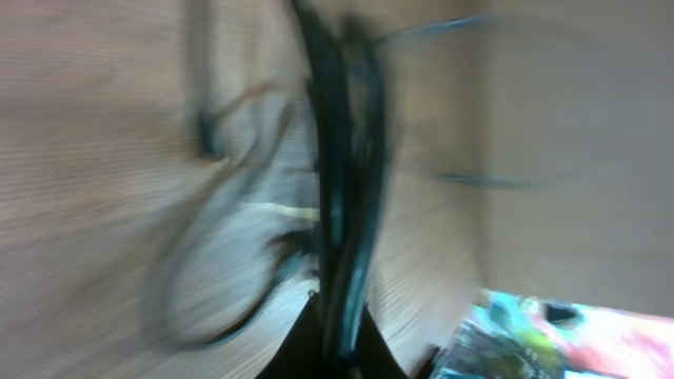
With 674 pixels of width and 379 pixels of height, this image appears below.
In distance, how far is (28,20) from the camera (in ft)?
0.472

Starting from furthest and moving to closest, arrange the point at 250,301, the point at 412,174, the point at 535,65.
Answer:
the point at 535,65, the point at 412,174, the point at 250,301

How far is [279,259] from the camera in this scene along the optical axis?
0.896 ft

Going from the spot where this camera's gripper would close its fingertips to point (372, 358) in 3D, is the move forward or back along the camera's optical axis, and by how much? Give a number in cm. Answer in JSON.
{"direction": "back", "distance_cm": 3.5}

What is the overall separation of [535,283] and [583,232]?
168mm

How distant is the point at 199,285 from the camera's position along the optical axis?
216 millimetres

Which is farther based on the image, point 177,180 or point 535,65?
point 535,65

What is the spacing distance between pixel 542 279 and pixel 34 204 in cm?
94.3

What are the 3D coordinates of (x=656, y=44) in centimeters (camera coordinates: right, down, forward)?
(60.8, -27.8, 64.5)

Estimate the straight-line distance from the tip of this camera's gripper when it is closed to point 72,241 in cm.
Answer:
14.1

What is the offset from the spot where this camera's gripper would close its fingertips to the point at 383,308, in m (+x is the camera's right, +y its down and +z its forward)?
(0.058, 0.114, 0.330)

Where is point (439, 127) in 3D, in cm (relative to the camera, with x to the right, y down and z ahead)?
(16.4, -10.1, 55.0)

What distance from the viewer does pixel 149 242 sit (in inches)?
7.45

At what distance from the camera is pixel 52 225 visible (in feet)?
0.503

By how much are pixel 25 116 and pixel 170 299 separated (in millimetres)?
117

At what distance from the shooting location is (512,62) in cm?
78.3

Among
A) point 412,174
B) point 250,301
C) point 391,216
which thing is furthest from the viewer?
point 412,174

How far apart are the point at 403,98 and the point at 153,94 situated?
1.056ft

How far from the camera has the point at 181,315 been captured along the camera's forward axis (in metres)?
0.207

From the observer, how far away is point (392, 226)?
43.2 centimetres

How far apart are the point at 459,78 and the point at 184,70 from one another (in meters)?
0.542

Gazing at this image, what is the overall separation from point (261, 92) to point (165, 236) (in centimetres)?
12.0

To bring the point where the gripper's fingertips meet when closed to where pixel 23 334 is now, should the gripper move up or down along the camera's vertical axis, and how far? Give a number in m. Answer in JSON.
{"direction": "down", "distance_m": 0.029}

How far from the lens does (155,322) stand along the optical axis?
194 mm

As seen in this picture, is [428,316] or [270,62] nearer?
[270,62]

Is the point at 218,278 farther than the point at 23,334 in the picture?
Yes

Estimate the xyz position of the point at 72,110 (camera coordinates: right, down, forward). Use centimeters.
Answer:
(-12.4, -3.8, 15.7)
